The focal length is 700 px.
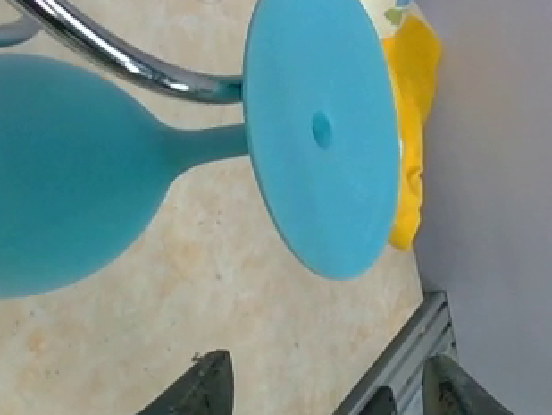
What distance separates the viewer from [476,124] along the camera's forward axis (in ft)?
2.636

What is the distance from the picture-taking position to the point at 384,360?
0.721m

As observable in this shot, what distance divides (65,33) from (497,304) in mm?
817

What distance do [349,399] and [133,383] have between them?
0.284m

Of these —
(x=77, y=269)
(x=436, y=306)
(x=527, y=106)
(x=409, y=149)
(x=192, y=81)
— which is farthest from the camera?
(x=436, y=306)

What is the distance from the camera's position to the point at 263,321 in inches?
21.62

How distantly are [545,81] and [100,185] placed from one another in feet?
2.164

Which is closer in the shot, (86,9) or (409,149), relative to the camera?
(86,9)

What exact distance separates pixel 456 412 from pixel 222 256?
41.6cm

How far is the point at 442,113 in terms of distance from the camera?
820 millimetres

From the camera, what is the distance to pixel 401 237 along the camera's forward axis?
2.285ft

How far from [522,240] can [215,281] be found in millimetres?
457

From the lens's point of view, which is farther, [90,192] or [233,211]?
[233,211]

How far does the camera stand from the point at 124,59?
12.0 centimetres

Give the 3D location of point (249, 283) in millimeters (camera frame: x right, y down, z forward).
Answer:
(-20, 59, 538)

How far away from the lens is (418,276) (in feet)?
2.704

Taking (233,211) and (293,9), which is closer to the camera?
(293,9)

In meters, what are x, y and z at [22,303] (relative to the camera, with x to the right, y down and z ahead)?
(-0.133, 0.051, 0.371)

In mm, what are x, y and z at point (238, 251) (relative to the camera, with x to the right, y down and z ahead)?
(-28, 34, 532)

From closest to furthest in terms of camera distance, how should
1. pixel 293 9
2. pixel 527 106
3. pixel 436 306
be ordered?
pixel 293 9 → pixel 527 106 → pixel 436 306

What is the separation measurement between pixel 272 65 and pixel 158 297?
327 mm

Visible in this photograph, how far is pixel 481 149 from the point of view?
0.808m

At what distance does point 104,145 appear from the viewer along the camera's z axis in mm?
198
